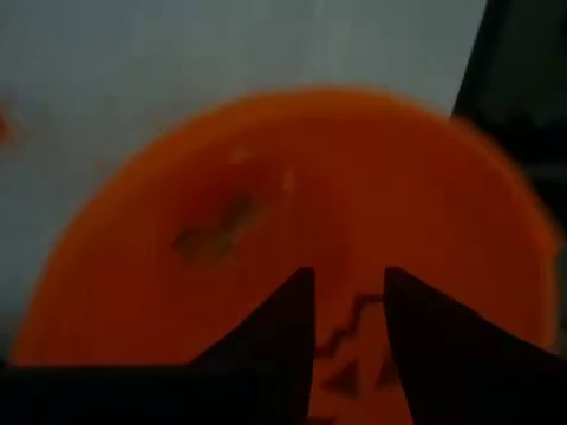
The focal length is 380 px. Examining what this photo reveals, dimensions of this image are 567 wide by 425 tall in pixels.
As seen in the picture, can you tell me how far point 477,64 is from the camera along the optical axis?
0.699 feet

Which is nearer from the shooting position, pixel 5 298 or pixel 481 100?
pixel 5 298

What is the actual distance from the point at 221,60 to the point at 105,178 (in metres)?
0.075

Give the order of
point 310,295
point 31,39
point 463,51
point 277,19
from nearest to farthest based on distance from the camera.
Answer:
point 310,295
point 31,39
point 277,19
point 463,51

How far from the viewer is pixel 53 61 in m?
0.163

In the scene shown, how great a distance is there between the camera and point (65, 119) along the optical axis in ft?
0.554

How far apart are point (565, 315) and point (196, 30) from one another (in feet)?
6.061

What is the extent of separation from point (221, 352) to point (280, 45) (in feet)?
0.524

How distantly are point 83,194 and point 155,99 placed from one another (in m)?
0.053

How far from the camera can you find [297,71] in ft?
0.617

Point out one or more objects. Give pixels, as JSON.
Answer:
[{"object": "orange bucket", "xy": [288, 224]}]

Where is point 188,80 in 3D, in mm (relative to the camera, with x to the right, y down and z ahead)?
(-43, -60, 177)

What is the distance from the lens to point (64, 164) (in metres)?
0.172

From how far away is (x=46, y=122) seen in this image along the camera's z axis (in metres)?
0.167

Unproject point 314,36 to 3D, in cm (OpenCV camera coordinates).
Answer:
(1.6, -8.6, 18.7)

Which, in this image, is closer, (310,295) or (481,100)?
(310,295)

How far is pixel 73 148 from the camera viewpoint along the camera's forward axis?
0.564 ft

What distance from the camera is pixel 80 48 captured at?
0.165 m
